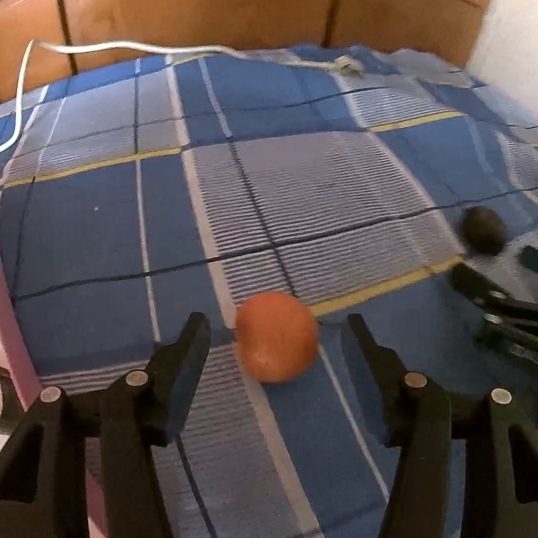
<question>Which vertical line of a 3x3 composition grid lies farther from the blue checked cloth at 187,230: right or left?</question>
<answer>right</answer>
<question>With the gripper at the image centre, which of its sides is less likely to bump the blue checked cloth at 187,230, left or right?</question>
<answer>right</answer>
